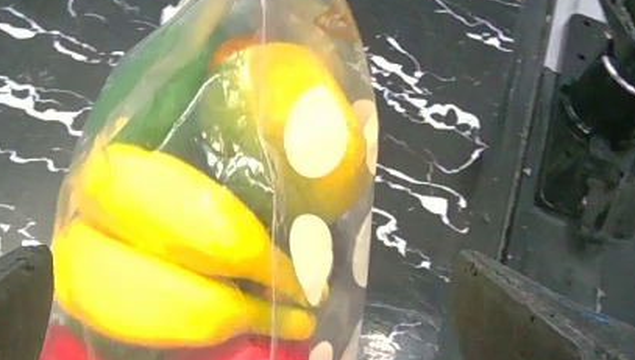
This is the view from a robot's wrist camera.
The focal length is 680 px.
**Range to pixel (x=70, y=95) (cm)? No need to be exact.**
44

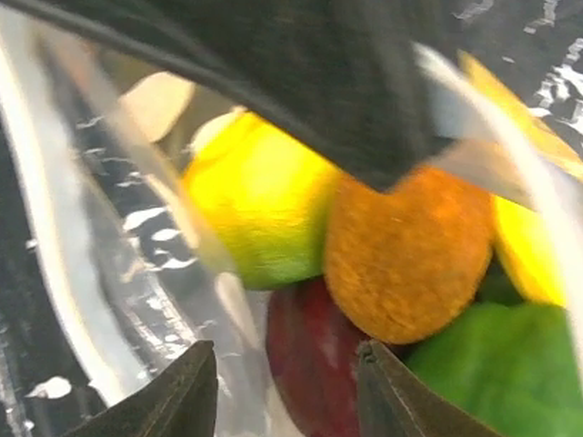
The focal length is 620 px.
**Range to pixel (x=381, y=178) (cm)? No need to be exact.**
9

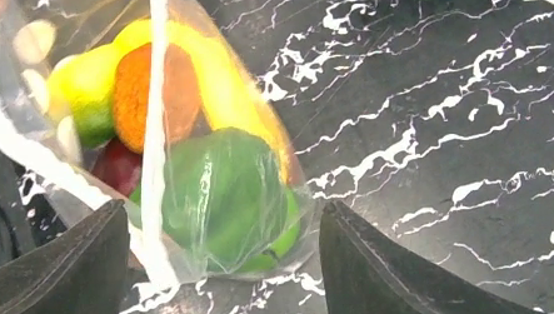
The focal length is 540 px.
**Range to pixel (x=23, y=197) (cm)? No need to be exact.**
46

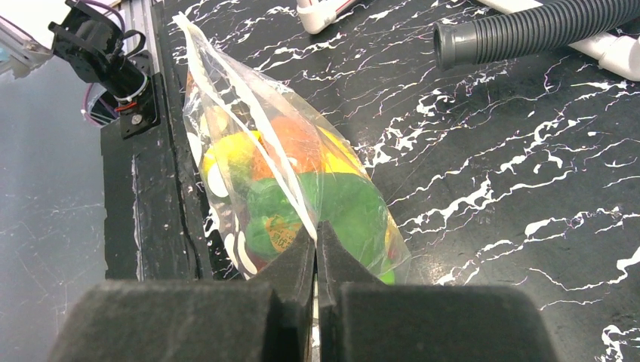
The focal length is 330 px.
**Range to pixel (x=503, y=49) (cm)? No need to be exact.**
34

